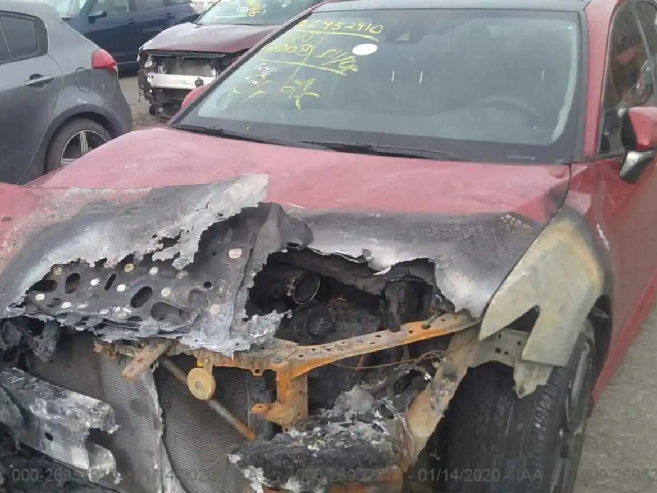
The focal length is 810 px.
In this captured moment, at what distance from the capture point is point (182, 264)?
2.11 meters

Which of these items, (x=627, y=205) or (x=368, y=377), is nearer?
(x=368, y=377)

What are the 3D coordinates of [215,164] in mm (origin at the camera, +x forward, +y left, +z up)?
(2916, 405, 295)

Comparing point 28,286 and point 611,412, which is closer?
point 28,286

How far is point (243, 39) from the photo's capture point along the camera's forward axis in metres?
8.88

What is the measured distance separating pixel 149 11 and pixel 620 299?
1227 centimetres

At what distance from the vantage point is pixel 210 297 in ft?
6.75

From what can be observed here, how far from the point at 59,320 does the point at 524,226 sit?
1.29 metres

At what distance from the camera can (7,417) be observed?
2250 millimetres

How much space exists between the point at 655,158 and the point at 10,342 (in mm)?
2410

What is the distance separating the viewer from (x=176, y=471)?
2.28 m

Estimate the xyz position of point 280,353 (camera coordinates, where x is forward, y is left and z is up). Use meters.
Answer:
(1.97, 0.12, -0.26)

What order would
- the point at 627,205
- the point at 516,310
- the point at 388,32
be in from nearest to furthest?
the point at 516,310
the point at 627,205
the point at 388,32

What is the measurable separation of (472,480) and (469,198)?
834 millimetres

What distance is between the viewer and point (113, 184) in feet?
9.38

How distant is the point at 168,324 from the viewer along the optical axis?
201 centimetres

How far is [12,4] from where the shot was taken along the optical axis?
231 inches

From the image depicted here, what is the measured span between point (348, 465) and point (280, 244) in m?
0.61

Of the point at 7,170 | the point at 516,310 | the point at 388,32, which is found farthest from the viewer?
the point at 7,170

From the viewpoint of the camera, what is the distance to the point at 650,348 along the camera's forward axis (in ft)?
13.2

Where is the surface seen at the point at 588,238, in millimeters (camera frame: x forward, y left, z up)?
(2482, -775, 23)

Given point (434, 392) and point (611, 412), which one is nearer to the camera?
point (434, 392)

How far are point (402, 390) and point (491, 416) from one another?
0.96 feet
